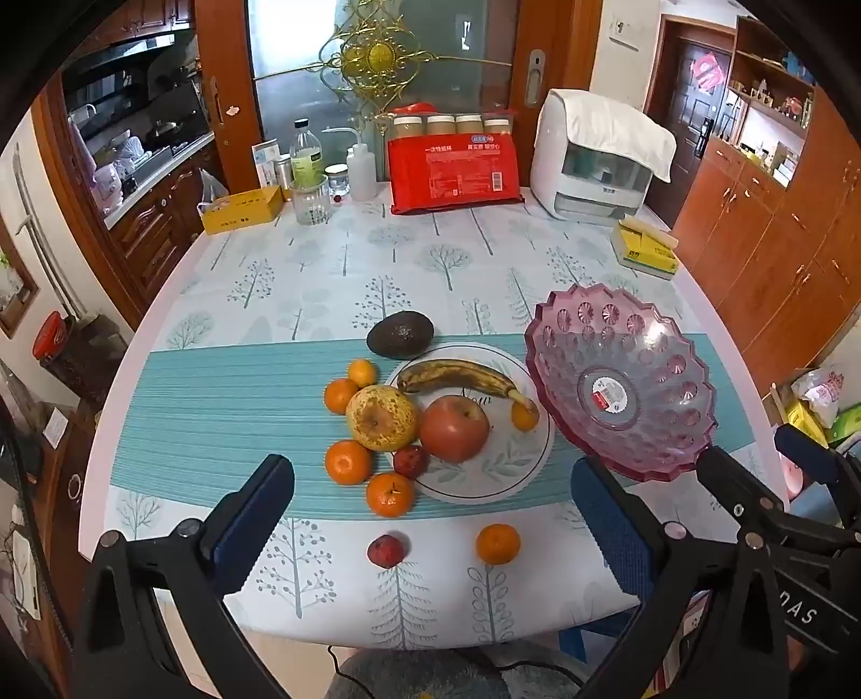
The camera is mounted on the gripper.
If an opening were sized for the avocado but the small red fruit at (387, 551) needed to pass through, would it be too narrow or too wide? too wide
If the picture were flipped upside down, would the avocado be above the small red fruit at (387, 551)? no
